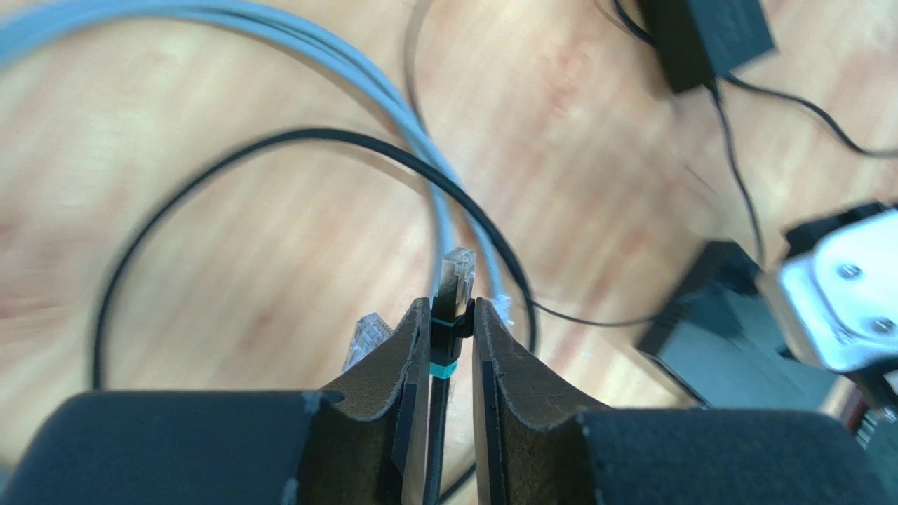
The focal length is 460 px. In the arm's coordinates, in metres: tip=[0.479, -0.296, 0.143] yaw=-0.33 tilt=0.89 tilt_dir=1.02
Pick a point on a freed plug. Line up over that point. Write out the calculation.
Freed plug: pixel (457, 275)
Where the gripper would land: (399, 284)
Gap right in the picture ≈ -0.001 m
Gap up in the picture ≈ 0.012 m
Picture right, in the arm's axes = (cos(yaw), sin(yaw)) = (cos(-0.33), sin(-0.33)) = (0.946, -0.324)
Picture up, in the arm's axes = (-sin(yaw), cos(yaw)) = (0.324, 0.946)
Move = gap right × picture right + gap up × picture up = -0.001 × (0.946, -0.324) + 0.012 × (0.324, 0.946) = (0.003, 0.012) m
New position = tip + move = (0.479, -0.296) + (0.003, 0.012) = (0.482, -0.284) m
Length of the move = √(0.003² + 0.012²) = 0.012 m
Lined up before moving (within 0.02 m)? 0.012 < 0.02, so yes
